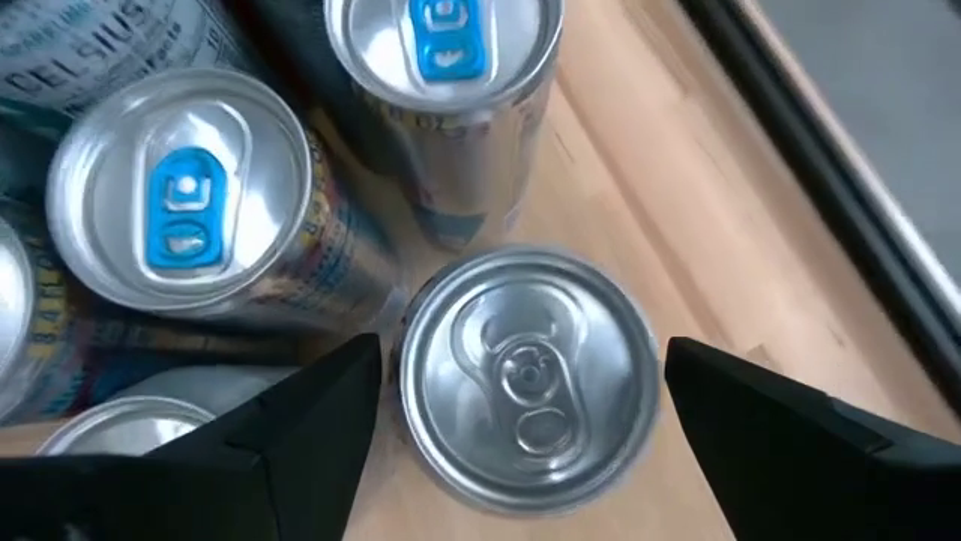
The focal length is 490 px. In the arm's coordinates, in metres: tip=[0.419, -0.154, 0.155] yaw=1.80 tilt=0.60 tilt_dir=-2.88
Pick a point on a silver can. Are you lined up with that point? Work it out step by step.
Silver can: at (526, 352)
Going straight down, the gripper lands at: (536, 352)
Offset right in the image ≈ -0.002 m
Offset up in the image ≈ -0.001 m
Image right, in the arm's axes = (cos(yaw), sin(yaw)) = (cos(1.80), sin(1.80)) = (-0.227, 0.974)
Image up, in the arm's axes = (-sin(yaw), cos(yaw)) = (-0.974, -0.227)
Move = offset right × image right + offset up × image up = -0.002 × (-0.227, 0.974) + (-0.001) × (-0.974, -0.227) = (0.001, -0.002) m
New position = tip + move = (0.419, -0.154) + (0.001, -0.002) = (0.420, -0.156) m
Distance to move = √(0.001² + (-0.002)²) = 0.002 m
Lined up (within 0.02 m)? 0.002 < 0.02, so yes
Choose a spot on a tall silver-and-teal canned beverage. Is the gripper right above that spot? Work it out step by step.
Tall silver-and-teal canned beverage: at (212, 230)
Going straight down, the gripper lands at: (536, 352)
Offset right in the image ≈ -0.065 m
Offset up in the image ≈ 0.021 m
Image right, in the arm's axes = (cos(yaw), sin(yaw)) = (cos(1.80), sin(1.80)) = (-0.227, 0.974)
Image up, in the arm's axes = (-sin(yaw), cos(yaw)) = (-0.974, -0.227)
Move = offset right × image right + offset up × image up = -0.065 × (-0.227, 0.974) + 0.021 × (-0.974, -0.227) = (-0.006, -0.068) m
New position = tip + move = (0.419, -0.154) + (-0.006, -0.068) = (0.413, -0.222) m
Distance to move = √((-0.006)² + (-0.068)²) = 0.068 m
Lined up (within 0.02 m)? 0.068 ≥ 0.02, so no
